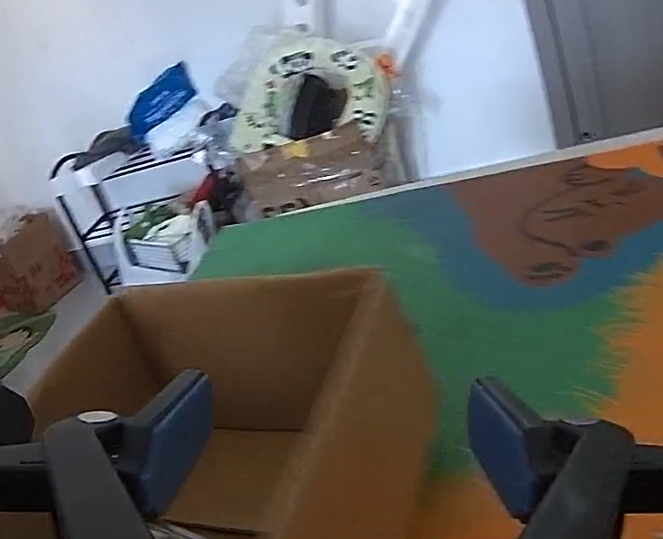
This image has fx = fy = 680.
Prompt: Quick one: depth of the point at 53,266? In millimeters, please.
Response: From the lens, the point at 53,266 is about 2457 mm away.

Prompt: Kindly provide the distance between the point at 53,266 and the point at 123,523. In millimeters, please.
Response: The straight-line distance between the point at 53,266 and the point at 123,523 is 2604 mm.

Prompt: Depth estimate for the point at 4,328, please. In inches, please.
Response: The point at 4,328 appears at a camera distance of 94 in.

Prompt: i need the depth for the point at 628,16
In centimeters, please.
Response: The z-distance from the camera to the point at 628,16 is 170 cm.

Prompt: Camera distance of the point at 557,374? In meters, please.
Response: The point at 557,374 appears at a camera distance of 0.34 m.

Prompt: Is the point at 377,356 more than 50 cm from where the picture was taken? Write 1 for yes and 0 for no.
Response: 0

